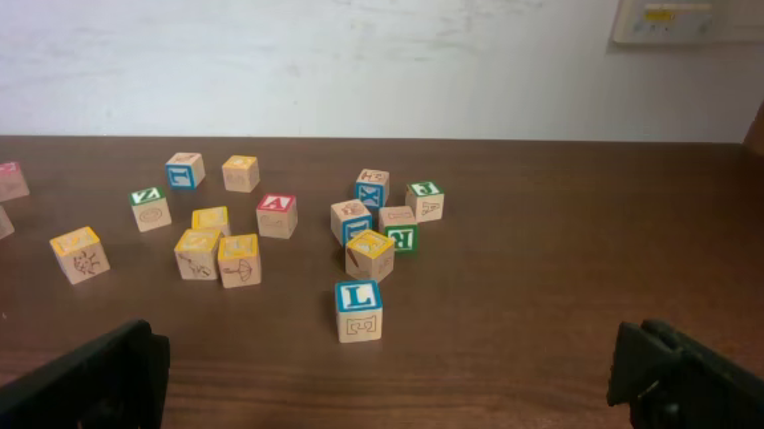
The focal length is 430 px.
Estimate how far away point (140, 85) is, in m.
0.592
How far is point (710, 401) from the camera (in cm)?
6.3
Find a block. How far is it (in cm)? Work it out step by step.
Position in the image: (77, 249)
Edges: (71, 233), (89, 277)
Size in pixels = sqrt((89 - 71)**2 + (277 - 233)**2) = 48 px
Real size ~ 4.0 cm
Distance from the camera = focal length * real size / size in pixels = 430 * 4.0 / 48 = 35.8 cm
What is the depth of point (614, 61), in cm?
58.3
